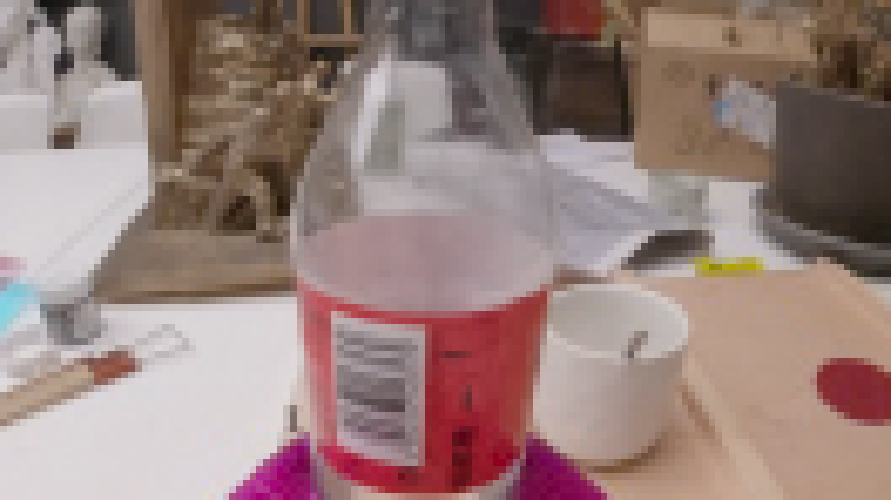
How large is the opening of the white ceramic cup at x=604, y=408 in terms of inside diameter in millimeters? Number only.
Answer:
83
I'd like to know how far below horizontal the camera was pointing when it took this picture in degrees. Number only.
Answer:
24
